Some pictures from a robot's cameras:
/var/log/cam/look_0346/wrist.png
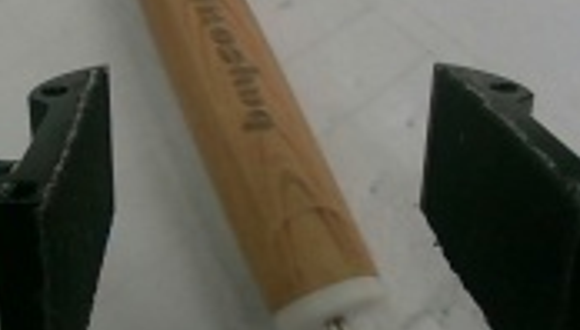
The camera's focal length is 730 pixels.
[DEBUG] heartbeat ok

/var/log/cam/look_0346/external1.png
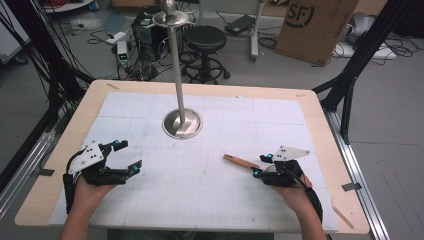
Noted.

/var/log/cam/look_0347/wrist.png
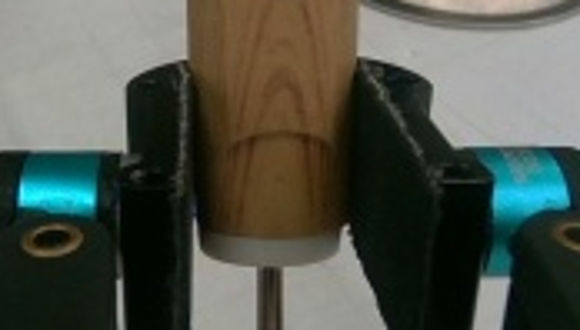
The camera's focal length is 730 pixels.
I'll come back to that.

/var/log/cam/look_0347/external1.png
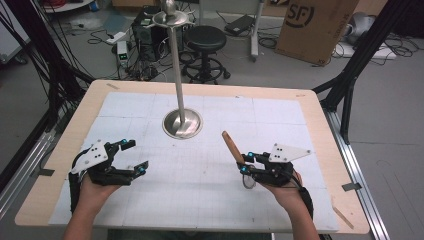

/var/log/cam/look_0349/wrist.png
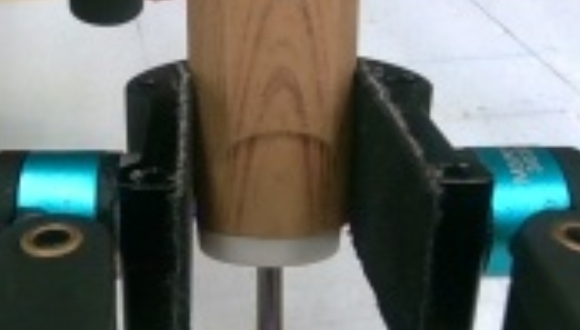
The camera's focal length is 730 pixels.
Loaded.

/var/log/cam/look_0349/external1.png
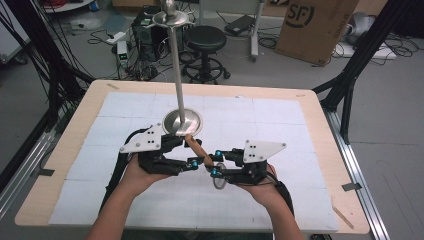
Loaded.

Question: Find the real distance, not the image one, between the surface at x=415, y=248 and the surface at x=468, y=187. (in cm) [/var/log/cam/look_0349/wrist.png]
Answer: Best guess: 1.0 centimeters.

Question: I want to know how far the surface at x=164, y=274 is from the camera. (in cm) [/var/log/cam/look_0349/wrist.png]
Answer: Looks like 7.9 centimeters.

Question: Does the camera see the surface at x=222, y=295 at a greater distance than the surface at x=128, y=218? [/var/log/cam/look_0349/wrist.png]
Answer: yes

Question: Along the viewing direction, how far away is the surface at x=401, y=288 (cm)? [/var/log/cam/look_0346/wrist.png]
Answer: The depth is 14.5 centimeters.

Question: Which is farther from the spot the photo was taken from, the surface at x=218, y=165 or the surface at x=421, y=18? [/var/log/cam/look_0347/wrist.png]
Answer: The surface at x=421, y=18 is the more distant one.

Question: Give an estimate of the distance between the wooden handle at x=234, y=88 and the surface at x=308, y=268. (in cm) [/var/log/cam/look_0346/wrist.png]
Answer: My estimate is 3.7 centimeters.

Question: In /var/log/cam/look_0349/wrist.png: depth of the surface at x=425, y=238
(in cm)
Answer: Depth: 7.7 centimeters.

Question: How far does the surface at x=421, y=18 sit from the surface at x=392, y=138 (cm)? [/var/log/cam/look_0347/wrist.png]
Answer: The distance is about 25.1 centimeters.

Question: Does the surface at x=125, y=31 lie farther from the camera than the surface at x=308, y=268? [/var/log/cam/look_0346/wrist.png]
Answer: yes

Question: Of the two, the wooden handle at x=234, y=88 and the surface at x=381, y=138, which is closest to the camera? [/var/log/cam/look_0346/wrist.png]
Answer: It looks like the wooden handle at x=234, y=88 is nearer.

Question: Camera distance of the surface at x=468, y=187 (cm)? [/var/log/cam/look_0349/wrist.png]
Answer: That's 7.4 centimeters.

